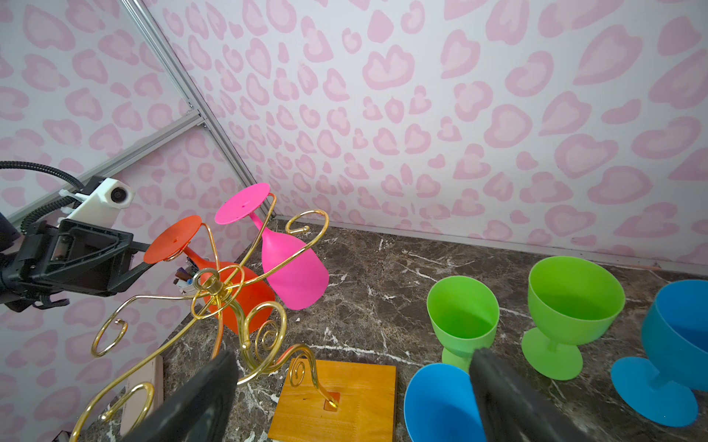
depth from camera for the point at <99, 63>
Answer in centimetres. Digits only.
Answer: 58.0
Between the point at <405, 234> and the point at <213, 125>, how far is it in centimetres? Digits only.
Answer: 66.6
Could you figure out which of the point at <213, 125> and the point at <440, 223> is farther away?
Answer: point at <213, 125>
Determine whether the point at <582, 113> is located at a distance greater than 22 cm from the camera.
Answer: Yes.
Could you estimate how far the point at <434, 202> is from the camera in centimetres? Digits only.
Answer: 59.5
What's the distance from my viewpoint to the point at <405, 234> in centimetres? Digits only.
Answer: 66.4
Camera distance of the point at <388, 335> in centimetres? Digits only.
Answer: 48.7
